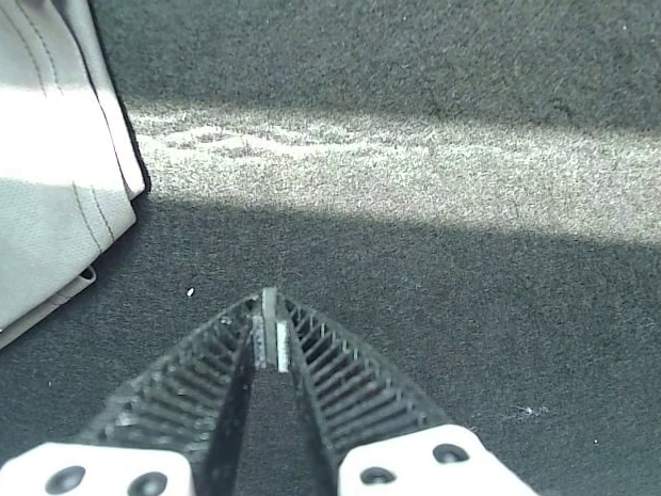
Between the spot at column 297, row 466 and the spot at column 167, row 62, the one closer to the camera is the spot at column 167, row 62.
The camera sees the spot at column 28, row 95 at a depth of six inches.
Looking through the camera, the spot at column 401, row 191 is about eight inches away.
The depth at the spot at column 549, row 236 is eight inches.
Looking through the camera, the spot at column 158, row 91 is about seven inches away.
From the viewpoint of this photo, the spot at column 573, row 173 is eight inches away.
